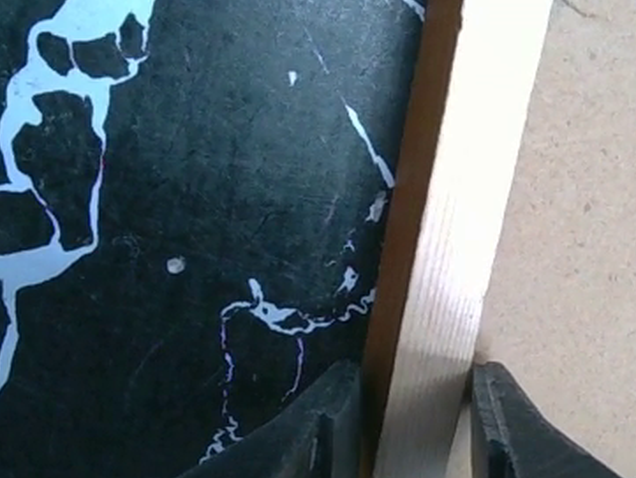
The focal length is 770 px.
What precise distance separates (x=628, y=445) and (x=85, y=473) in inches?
4.61

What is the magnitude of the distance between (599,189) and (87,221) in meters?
0.096

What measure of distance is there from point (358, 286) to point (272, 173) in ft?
0.090

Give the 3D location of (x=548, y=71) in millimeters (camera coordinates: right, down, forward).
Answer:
(43, -32, 141)

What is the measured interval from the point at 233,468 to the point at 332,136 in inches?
2.68

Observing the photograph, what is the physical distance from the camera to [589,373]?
6.31 inches

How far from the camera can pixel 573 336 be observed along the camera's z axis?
0.515 feet

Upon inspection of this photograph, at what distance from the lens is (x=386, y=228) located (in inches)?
5.80

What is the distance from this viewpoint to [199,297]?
0.145m

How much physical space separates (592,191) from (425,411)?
55mm

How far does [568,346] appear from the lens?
158 millimetres

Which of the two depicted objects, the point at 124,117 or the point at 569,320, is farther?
the point at 569,320

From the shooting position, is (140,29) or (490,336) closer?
(140,29)

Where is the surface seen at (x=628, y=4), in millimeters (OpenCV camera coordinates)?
(58, -45, 139)

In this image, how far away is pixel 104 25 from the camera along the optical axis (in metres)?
0.131

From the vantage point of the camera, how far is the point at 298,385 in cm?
15.3

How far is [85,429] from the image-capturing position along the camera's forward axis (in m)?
0.149

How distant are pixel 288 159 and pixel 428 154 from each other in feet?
0.084

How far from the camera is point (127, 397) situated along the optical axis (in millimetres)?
149

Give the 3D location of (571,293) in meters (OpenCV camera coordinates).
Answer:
(0.053, 0.011, 0.154)
